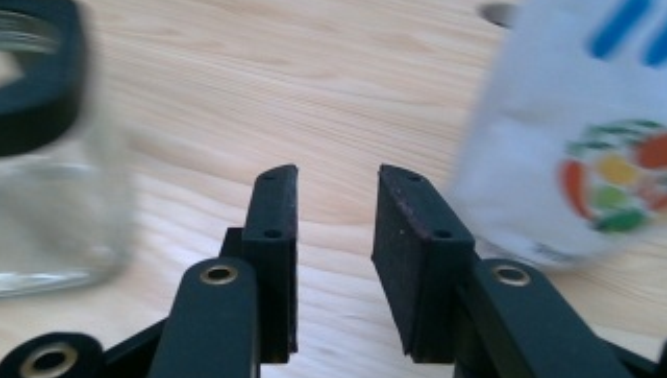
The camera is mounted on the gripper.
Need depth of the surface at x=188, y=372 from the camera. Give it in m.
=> 0.052 m.
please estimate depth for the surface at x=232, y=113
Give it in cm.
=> 24.6 cm.
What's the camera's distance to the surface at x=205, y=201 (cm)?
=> 19.9 cm.
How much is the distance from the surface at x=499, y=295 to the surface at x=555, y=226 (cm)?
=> 9.4 cm.
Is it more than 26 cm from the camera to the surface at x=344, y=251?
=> No.
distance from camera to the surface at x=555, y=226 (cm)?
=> 15.0 cm.
